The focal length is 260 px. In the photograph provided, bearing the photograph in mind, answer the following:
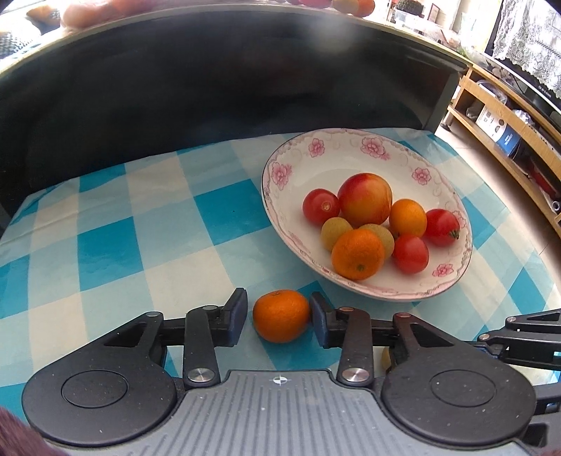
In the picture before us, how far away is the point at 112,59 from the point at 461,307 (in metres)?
0.352

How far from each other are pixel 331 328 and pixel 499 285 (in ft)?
0.710

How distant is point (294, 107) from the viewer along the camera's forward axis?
0.824 ft

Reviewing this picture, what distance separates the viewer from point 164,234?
0.190 m

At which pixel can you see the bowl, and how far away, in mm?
(354, 147), 249 mm

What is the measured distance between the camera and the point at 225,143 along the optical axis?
0.839 ft

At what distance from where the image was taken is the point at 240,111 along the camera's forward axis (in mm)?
235

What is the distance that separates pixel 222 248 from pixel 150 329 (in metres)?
0.111

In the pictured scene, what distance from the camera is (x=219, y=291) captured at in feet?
0.557

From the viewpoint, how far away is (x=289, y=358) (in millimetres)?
149

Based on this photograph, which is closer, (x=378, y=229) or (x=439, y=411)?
(x=439, y=411)

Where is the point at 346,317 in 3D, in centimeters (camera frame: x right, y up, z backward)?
(2.8, -3.4, -10.5)

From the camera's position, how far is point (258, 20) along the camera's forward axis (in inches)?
6.16

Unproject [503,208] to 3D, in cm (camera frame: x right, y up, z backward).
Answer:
(28.8, 3.7, -24.5)

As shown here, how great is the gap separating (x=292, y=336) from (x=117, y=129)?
23.1 centimetres

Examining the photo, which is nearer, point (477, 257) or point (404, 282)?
point (404, 282)

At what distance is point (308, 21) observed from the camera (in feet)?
0.544
